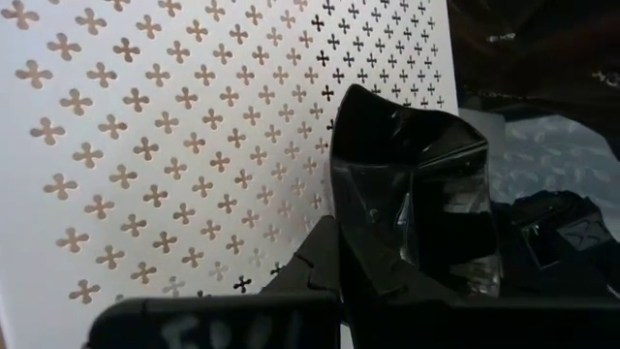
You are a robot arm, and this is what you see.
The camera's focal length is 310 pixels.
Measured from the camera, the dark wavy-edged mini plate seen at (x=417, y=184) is 143 millimetres away.
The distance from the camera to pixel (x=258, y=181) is 125 millimetres.
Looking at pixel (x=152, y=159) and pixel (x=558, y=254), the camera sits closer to pixel (x=152, y=159).
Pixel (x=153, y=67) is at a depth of 104 millimetres.
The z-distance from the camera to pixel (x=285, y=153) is 133 millimetres.
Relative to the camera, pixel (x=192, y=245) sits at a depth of 111 millimetres.
